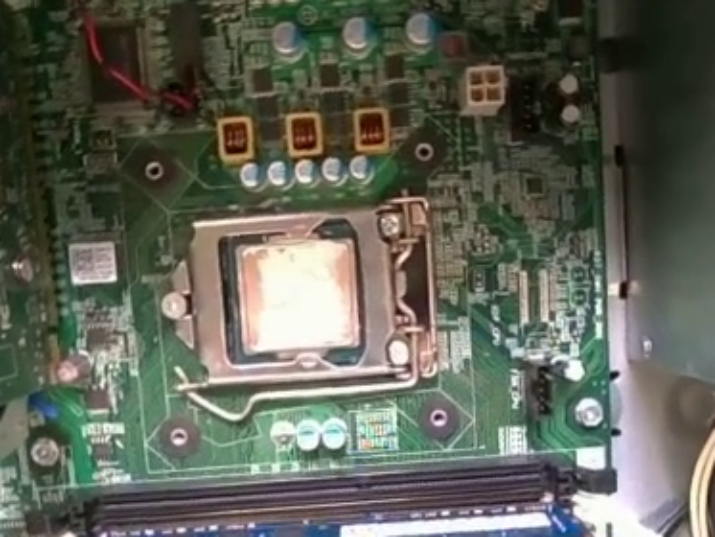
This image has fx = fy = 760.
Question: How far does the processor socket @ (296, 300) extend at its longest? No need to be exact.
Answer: roughly 0.07 meters

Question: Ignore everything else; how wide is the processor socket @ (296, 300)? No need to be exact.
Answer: roughly 0.05 meters

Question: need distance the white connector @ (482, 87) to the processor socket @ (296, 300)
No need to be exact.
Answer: roughly 0.07 meters

